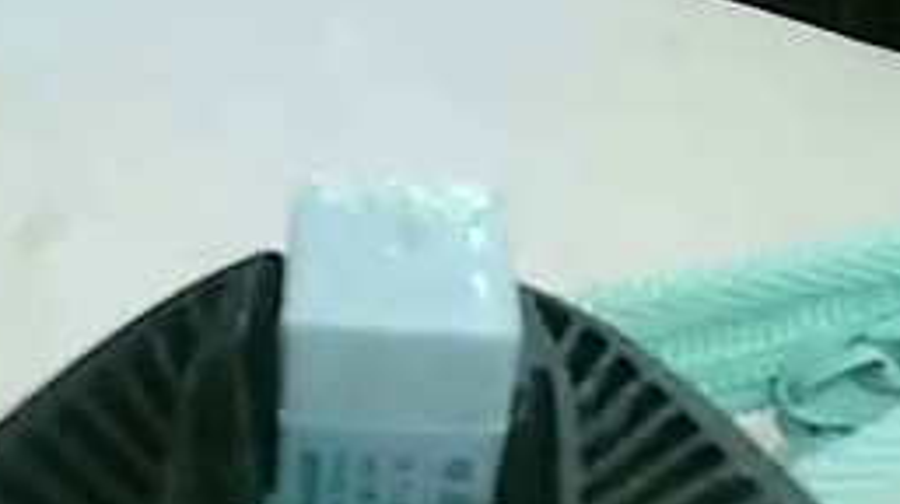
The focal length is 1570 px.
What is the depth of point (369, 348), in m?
0.12
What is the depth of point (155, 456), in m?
0.11
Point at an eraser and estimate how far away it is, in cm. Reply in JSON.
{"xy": [400, 460], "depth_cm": 12.4}
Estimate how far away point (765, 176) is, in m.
0.45
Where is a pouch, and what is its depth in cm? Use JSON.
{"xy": [849, 306], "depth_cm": 18.3}
